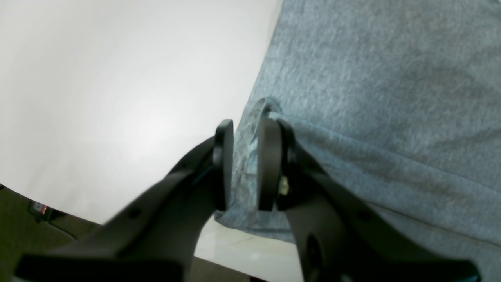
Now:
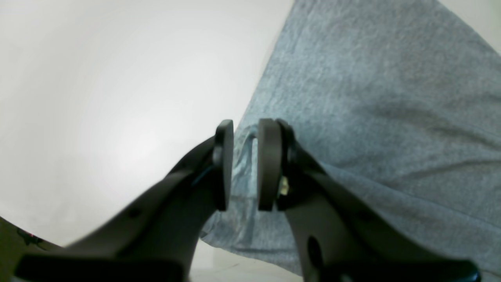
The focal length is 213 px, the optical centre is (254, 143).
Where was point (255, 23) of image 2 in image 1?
out of view
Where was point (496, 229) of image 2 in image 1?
out of view
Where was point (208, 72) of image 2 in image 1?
[212, 37]
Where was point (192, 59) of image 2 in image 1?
[195, 23]
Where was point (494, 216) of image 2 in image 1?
out of view
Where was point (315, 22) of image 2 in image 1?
out of view
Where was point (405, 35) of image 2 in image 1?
out of view
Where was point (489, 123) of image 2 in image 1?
out of view
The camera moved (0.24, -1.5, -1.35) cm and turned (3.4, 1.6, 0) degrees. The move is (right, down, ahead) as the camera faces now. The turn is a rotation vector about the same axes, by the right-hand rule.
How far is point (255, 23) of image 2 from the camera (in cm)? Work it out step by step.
Same point in image 1: out of view, so can't triangulate
Depth by eye ≈ 21.5 cm
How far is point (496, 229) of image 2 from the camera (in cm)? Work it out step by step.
Same point in image 1: out of view, so can't triangulate
Depth by eye ≈ 21.7 cm
